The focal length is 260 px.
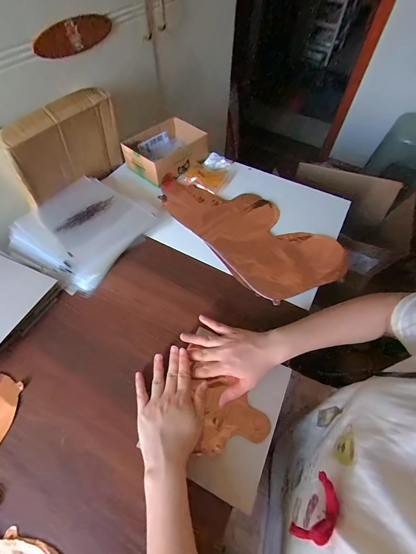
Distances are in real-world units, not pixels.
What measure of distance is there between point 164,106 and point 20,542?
102.2 cm

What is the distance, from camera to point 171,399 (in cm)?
36.8

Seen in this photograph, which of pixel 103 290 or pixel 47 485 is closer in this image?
pixel 47 485

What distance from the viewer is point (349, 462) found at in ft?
0.846

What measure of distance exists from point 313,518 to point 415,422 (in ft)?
0.419

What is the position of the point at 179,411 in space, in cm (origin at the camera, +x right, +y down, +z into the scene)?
(-3.9, 18.4, 35.7)

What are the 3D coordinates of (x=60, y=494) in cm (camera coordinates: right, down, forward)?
(-18.5, 27.3, 32.7)

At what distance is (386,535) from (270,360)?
0.704 ft

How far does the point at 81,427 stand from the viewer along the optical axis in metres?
0.373

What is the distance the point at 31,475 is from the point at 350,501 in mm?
374

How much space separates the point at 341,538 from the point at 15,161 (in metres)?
0.670

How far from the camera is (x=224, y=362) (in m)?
0.398

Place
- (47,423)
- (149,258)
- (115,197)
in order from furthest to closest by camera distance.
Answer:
(115,197) → (149,258) → (47,423)

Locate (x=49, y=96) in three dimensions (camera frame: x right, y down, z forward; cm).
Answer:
(-34.9, -40.0, 57.8)

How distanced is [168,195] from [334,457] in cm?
58.1

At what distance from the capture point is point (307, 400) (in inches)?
21.50

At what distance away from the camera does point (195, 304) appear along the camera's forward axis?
491mm

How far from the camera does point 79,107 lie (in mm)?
520

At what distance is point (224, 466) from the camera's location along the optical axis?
13.52 inches

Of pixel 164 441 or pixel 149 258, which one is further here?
pixel 149 258

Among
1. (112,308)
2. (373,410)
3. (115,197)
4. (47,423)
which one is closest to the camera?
(373,410)

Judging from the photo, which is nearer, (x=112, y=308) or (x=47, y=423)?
(x=47, y=423)

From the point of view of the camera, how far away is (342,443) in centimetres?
27.9
